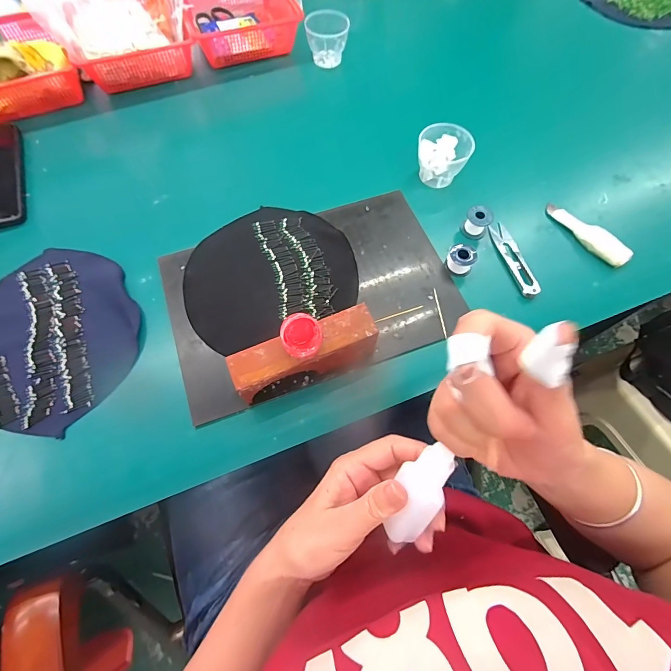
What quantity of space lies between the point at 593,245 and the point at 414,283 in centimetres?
21.5

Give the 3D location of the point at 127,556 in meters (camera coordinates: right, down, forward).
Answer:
(-0.520, 0.552, 0.911)

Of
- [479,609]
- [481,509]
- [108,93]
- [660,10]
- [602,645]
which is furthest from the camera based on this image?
[660,10]

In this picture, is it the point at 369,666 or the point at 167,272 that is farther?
the point at 167,272

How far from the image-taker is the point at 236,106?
60.6 centimetres

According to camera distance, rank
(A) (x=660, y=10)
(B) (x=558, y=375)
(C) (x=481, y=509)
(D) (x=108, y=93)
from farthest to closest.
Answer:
1. (A) (x=660, y=10)
2. (D) (x=108, y=93)
3. (C) (x=481, y=509)
4. (B) (x=558, y=375)

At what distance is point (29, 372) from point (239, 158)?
468mm

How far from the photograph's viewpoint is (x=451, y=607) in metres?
0.218

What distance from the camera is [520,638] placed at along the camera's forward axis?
0.194 m

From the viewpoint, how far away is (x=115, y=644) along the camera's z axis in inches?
32.97

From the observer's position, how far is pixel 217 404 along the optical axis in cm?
34.7

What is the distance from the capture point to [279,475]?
0.488 metres

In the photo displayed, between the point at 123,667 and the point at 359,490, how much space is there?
3.285 feet

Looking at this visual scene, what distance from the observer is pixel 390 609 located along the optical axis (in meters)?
0.229

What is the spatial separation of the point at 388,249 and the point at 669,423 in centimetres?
55.6

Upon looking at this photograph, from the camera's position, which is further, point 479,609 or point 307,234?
point 307,234

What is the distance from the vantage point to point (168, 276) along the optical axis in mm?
401

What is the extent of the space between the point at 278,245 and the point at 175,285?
0.394 feet

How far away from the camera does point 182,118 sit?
587 millimetres

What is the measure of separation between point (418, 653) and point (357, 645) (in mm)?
35

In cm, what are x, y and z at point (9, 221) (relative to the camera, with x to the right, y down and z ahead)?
(-38.8, -13.6, 43.4)

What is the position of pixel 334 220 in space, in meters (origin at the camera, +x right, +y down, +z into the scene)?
(-0.002, -0.136, 0.434)
